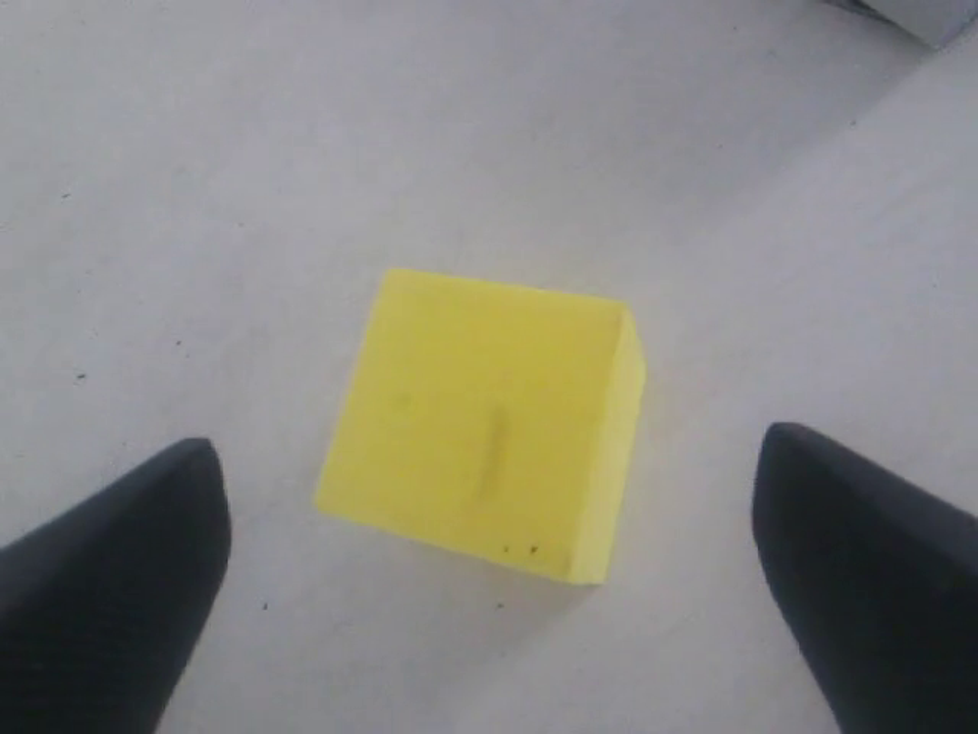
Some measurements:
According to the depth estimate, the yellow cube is 6.2 in from the camera.
